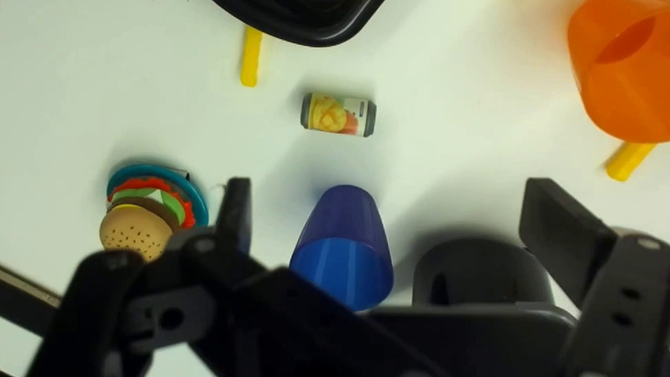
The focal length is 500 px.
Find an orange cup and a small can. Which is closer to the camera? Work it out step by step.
Orange cup: at (647, 35), depth ≈ 31.5 cm
Small can: at (339, 115), depth ≈ 36.7 cm
Comparison: 31.5 < 36.7
Closer to the camera: orange cup
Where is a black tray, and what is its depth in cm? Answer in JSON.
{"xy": [278, 2], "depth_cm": 33.4}
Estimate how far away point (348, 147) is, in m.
0.41
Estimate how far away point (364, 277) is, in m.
0.35
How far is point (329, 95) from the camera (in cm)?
38.0
